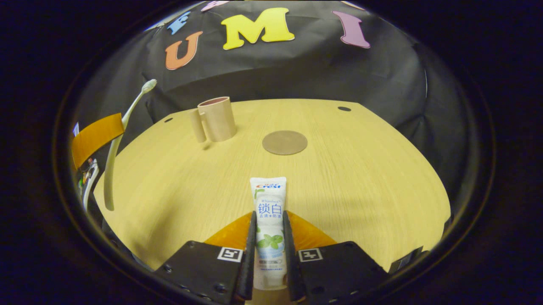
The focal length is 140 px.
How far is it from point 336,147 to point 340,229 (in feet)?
0.637

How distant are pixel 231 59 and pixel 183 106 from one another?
0.474 meters

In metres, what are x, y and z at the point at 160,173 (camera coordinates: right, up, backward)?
(-0.264, -0.046, -0.232)

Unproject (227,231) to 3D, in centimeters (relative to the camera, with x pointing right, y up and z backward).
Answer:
(-4.0, -7.5, -9.7)

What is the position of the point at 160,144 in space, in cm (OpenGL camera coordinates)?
(-39.2, 4.5, -34.6)

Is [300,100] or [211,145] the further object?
[300,100]

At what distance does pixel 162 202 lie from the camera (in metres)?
0.169

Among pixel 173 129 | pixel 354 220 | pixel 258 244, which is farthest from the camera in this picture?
pixel 173 129

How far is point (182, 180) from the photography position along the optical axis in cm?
21.5

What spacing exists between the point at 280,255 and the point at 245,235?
0.138ft

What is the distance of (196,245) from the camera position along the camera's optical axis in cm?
6.0

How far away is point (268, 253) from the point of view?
0.093m

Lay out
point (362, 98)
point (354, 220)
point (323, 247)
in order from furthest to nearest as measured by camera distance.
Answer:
point (362, 98), point (354, 220), point (323, 247)

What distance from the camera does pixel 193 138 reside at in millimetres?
348

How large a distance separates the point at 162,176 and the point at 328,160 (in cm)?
35.1

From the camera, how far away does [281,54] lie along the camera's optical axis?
0.452 m

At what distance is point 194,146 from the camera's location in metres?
0.309

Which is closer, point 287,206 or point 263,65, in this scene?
point 287,206

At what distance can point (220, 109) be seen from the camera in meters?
0.269

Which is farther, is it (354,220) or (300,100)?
(300,100)

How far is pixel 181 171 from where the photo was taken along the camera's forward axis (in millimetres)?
233

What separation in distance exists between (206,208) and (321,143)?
260mm

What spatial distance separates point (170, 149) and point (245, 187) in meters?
0.292
